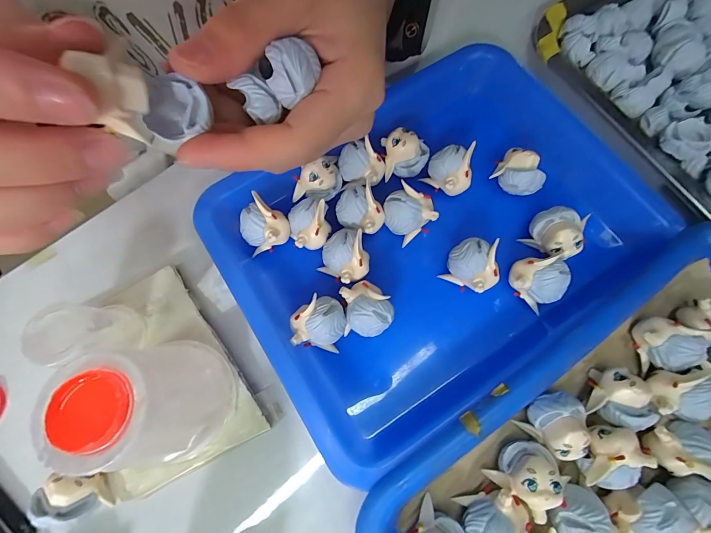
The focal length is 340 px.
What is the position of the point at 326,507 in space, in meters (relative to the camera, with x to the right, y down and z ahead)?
(-0.014, 0.116, 0.163)

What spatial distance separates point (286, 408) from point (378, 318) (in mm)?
70

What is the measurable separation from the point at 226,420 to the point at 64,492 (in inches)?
2.80

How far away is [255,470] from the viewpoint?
0.17m

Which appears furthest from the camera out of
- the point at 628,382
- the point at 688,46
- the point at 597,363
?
the point at 688,46

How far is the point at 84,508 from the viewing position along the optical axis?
158 millimetres

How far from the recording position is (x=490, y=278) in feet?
0.58

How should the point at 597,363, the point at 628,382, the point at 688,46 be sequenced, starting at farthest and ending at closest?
the point at 688,46 → the point at 597,363 → the point at 628,382

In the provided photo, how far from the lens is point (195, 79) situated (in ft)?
0.38

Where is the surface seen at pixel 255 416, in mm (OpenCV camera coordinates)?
(-50, 76, 171)

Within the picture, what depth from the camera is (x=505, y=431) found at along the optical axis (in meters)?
0.17

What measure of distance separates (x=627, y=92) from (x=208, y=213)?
26.5 cm

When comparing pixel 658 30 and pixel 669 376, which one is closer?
pixel 669 376

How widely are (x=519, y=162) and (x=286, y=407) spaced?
18.6 cm

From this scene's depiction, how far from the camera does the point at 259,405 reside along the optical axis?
0.568ft

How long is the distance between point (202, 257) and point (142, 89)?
0.11m

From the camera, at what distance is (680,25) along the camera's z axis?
0.22 m

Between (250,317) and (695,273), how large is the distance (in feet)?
0.79

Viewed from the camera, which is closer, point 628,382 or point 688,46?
point 628,382

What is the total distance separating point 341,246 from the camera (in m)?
0.18

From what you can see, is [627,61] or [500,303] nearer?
[500,303]

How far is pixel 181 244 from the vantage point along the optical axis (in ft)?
0.68

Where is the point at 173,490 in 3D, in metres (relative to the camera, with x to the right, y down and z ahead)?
(-0.091, 0.112, 0.169)
